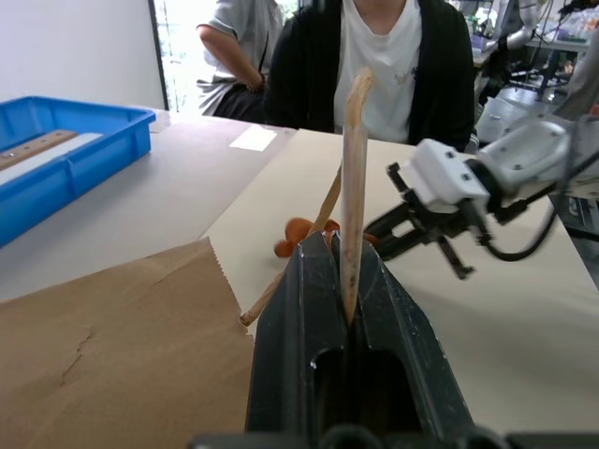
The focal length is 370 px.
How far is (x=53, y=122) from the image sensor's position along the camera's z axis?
2.015ft

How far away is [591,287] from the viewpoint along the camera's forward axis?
0.357m

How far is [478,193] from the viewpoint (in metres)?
0.243

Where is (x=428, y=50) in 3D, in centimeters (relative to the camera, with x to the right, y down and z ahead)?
(30.0, -41.1, 85.2)

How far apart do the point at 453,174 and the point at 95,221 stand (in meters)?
0.400

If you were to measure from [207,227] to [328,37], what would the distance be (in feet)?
2.070

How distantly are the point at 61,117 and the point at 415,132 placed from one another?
76.6 cm

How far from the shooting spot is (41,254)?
38.4 cm

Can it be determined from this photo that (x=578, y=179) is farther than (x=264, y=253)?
No

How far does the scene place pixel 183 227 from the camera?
430mm

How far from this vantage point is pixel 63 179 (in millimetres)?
432

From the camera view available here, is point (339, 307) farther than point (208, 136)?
No

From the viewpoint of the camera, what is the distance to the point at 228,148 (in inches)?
25.01

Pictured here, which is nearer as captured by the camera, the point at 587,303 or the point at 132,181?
the point at 587,303

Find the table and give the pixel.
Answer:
(398,164)

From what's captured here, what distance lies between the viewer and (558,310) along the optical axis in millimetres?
329

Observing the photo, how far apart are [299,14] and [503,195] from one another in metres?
0.777

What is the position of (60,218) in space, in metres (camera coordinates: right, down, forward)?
(-0.291, -0.009, 0.445)
